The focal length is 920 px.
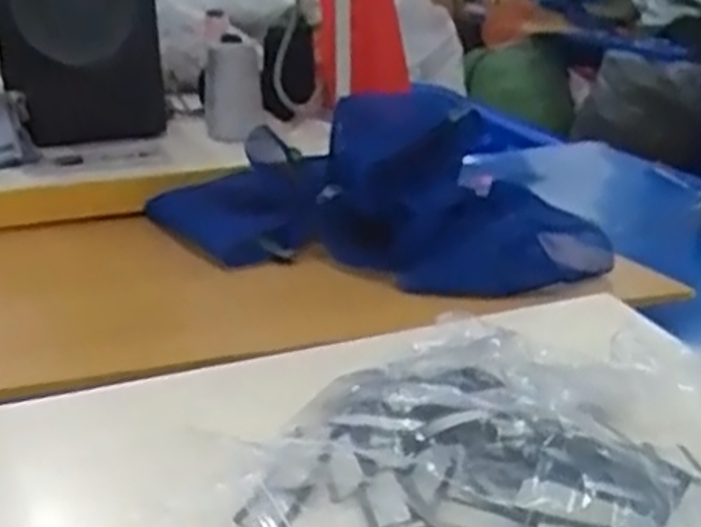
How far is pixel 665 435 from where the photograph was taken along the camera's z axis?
505mm

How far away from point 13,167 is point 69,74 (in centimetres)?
13.2

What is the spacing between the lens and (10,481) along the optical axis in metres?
0.54

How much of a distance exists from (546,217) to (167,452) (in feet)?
1.40

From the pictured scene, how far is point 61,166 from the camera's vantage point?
1.03 meters

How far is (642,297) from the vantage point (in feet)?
2.47

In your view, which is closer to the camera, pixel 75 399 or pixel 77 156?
pixel 75 399

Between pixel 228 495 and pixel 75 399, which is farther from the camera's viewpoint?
pixel 75 399

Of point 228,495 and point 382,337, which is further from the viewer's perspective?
point 382,337

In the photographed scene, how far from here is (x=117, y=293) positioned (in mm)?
794

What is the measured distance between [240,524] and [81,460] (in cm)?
13.7

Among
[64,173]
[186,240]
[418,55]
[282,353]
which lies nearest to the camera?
[282,353]

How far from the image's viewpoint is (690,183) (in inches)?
48.65

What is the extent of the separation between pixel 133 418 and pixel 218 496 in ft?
0.40

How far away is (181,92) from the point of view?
53.04 inches

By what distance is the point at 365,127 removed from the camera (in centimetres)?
82.2

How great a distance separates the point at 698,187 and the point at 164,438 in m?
0.90

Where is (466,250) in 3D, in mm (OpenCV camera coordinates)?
(100, -11, 790)

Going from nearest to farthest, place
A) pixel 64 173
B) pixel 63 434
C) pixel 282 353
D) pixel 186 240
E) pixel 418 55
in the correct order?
1. pixel 63 434
2. pixel 282 353
3. pixel 186 240
4. pixel 64 173
5. pixel 418 55

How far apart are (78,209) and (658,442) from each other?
0.66 m

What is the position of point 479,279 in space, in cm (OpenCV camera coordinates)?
(11.1, 1.4, 79.3)

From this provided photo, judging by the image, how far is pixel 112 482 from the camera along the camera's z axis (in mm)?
514

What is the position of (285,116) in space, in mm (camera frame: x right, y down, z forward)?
(-79, -181, 1157)
